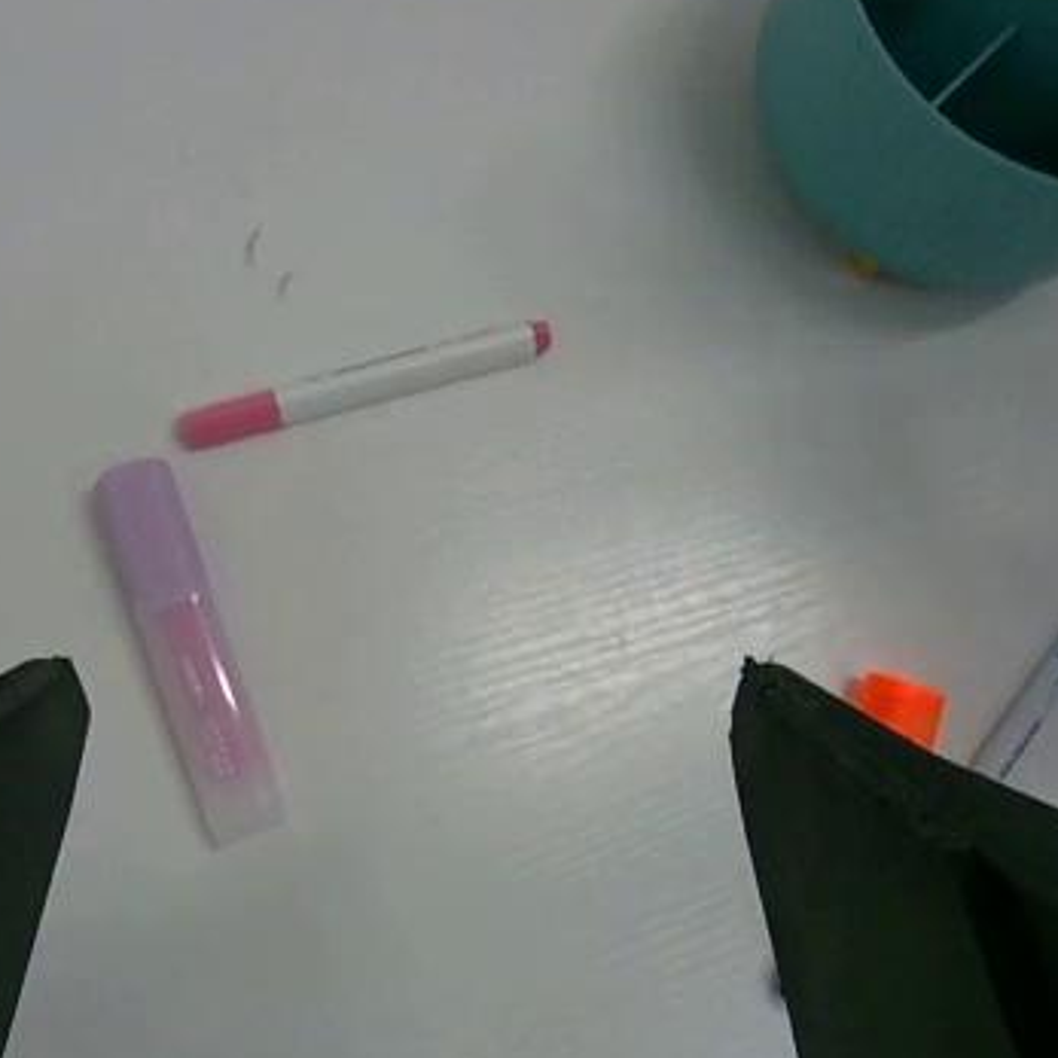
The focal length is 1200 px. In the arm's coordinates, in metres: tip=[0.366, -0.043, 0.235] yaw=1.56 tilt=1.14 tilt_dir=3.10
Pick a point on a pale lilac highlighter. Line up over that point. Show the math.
Pale lilac highlighter: at (190, 654)
Where the gripper would land: (368, 795)
Gap right in the image ≈ -0.053 m
Gap up in the image ≈ 0.041 m
Image right, in the arm's axes = (cos(yaw), sin(yaw)) = (cos(1.56), sin(1.56)) = (0.011, 1.000)
Image up, in the arm's axes = (-sin(yaw), cos(yaw)) = (-1.000, 0.011)
Move = gap right × image right + gap up × image up = -0.053 × (0.011, 1.000) + 0.041 × (-1.000, 0.011) = (-0.042, -0.053) m
New position = tip + move = (0.366, -0.043) + (-0.042, -0.053) = (0.324, -0.096) m
Length of the move = √((-0.042)² + (-0.053)²) = 0.068 m
Lined up already (within 0.02 m)? 0.068 ≥ 0.02, so no
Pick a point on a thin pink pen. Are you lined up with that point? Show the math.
Thin pink pen: at (364, 385)
Where the gripper would land: (368, 795)
Gap right in the image ≈ -0.002 m
Gap up in the image ≈ 0.128 m
Image right, in the arm's axes = (cos(yaw), sin(yaw)) = (cos(1.56), sin(1.56)) = (0.011, 1.000)
Image up, in the arm's axes = (-sin(yaw), cos(yaw)) = (-1.000, 0.011)
Move = gap right × image right + gap up × image up = -0.002 × (0.011, 1.000) + 0.128 × (-1.000, 0.011) = (-0.128, -0.001) m
New position = tip + move = (0.366, -0.043) + (-0.128, -0.001) = (0.238, -0.044) m
Length of the move = √((-0.128)² + (-0.001)²) = 0.128 m
Lined up (within 0.02 m)? 0.128 ≥ 0.02, so no
